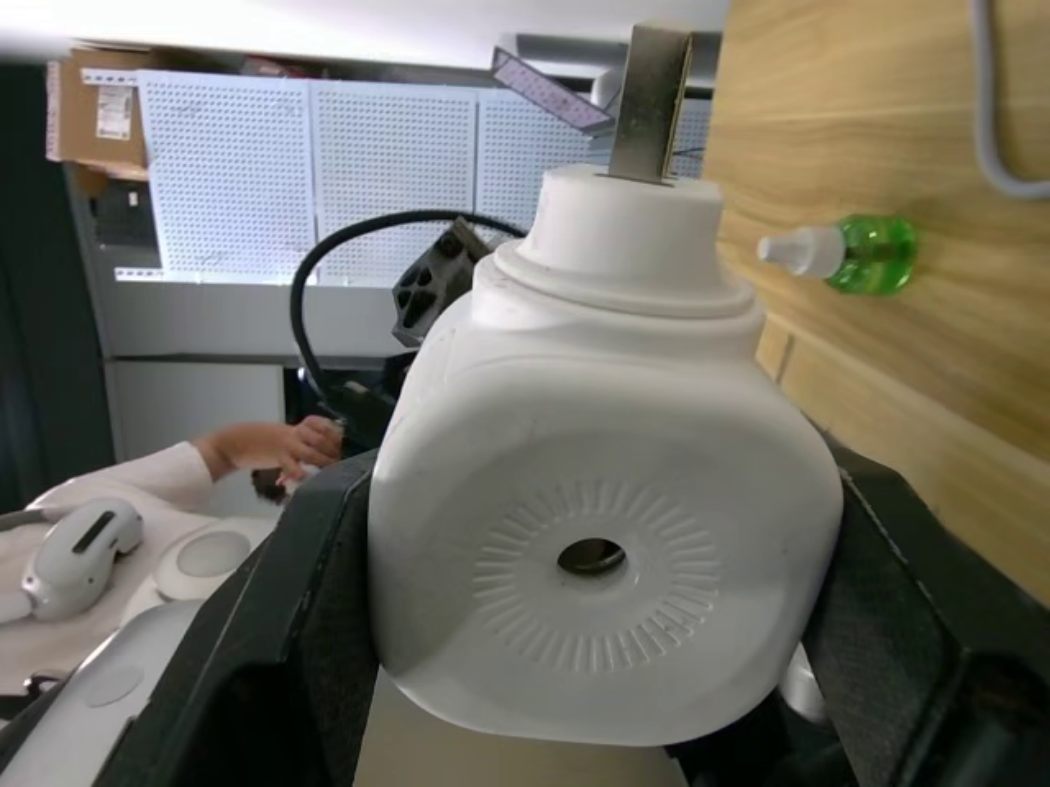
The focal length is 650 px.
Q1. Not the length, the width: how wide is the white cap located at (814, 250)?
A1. about 2.5 cm

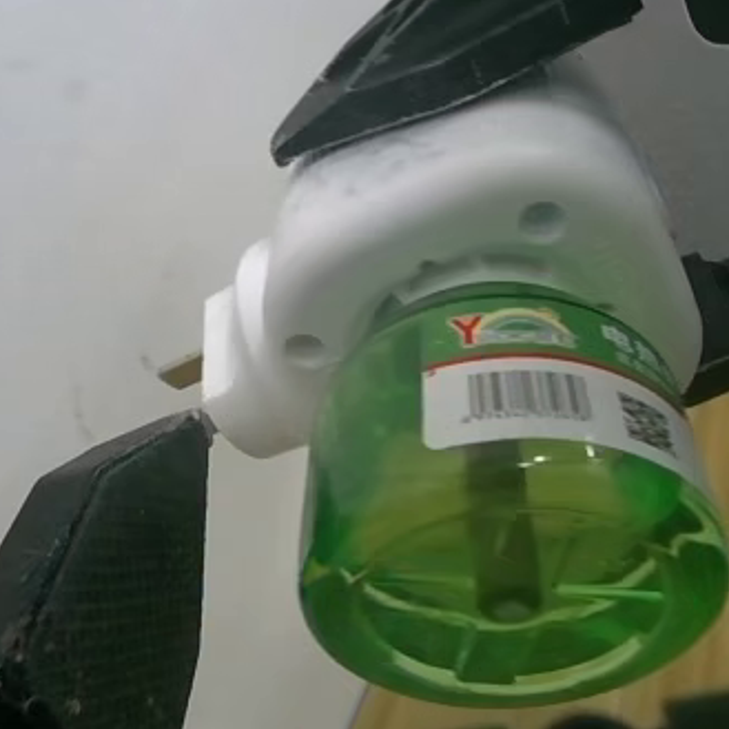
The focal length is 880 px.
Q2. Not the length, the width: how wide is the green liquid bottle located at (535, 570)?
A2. about 4.2 cm

